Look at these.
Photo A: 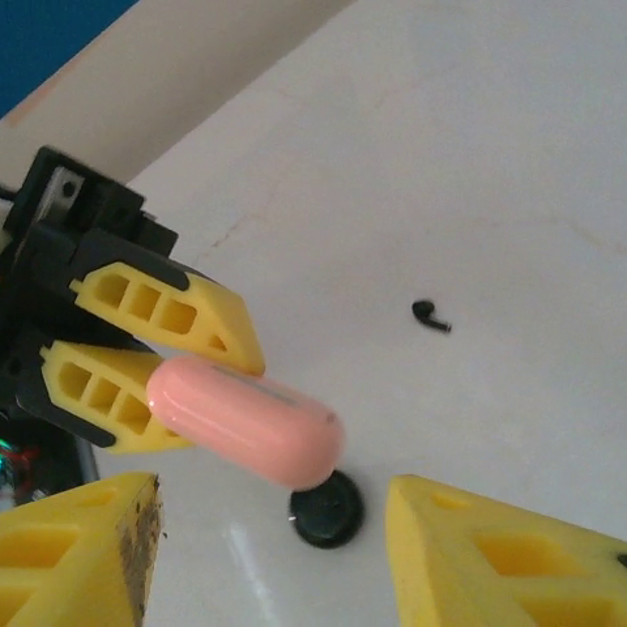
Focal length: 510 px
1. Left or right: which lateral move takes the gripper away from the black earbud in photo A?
left
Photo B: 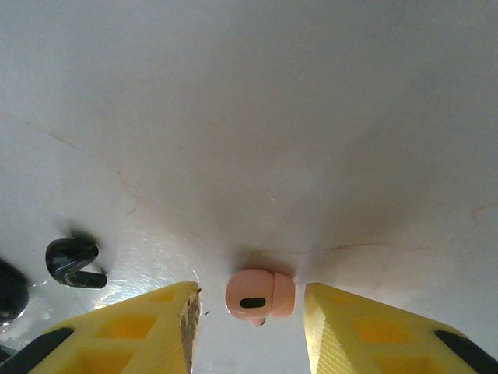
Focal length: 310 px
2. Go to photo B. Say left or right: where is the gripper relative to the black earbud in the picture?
right
